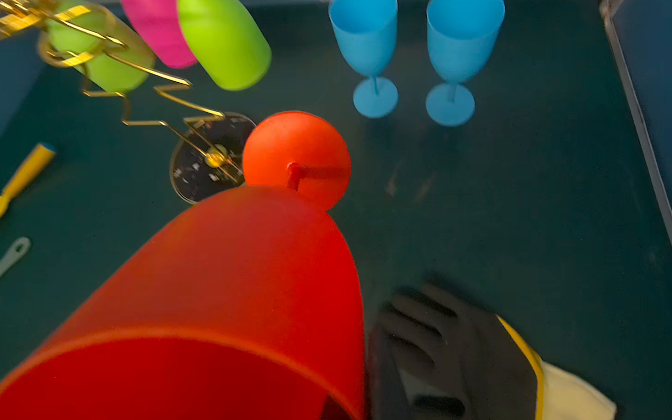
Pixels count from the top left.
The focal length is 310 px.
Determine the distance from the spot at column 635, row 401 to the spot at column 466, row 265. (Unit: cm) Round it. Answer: 19cm
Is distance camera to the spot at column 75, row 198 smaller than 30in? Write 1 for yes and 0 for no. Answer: 1
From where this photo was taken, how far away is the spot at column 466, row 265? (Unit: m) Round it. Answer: 0.39m
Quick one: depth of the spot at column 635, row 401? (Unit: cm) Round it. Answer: 32cm
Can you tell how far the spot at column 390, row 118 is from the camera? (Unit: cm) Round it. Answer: 48cm
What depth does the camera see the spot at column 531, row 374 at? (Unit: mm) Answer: 330mm
